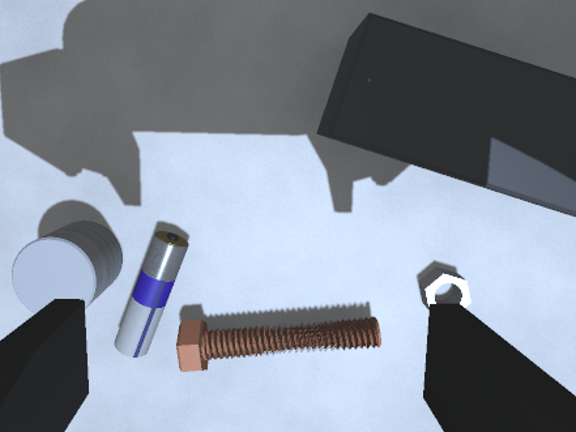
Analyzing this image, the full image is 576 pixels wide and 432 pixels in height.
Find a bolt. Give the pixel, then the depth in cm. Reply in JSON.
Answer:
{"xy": [261, 341], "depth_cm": 16.8}

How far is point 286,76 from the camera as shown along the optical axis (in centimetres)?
16.1

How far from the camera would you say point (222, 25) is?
15.6cm

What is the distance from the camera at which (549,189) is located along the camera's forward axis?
0.134 meters

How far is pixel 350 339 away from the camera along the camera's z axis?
6.67 inches

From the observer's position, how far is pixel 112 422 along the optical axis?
18.9 cm

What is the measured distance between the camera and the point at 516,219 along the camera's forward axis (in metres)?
0.175

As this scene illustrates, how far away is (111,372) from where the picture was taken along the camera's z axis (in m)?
0.184

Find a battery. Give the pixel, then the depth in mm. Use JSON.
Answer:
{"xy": [150, 294], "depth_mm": 162}

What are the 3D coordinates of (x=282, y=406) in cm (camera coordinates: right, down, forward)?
(-0.3, 8.2, 19.0)

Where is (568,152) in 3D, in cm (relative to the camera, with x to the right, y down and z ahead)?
(8.3, -1.9, 13.2)

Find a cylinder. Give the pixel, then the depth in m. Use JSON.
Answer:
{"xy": [67, 265], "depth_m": 0.145}

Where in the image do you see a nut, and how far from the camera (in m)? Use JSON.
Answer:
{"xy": [442, 277], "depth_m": 0.170}

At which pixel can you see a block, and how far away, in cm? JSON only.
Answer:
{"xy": [500, 124], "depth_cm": 12.9}

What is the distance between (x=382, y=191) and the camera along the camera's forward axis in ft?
0.562
